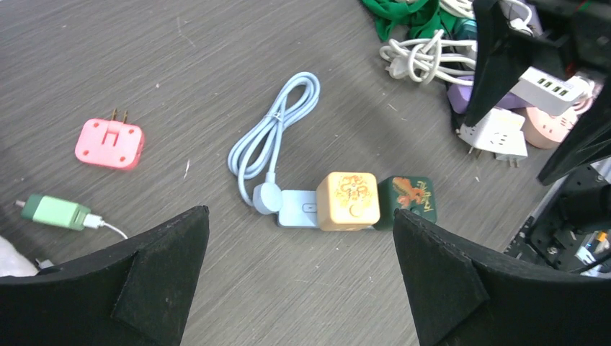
> Going by the picture, should the small green adapter at (50, 210) be shifted right or left to make it more off-centre?
left
> If this picture were rotated 90 degrees clockwise, which of the small green adapter at (50, 210) or the pink adapter at (111, 140) would be further left?
the small green adapter
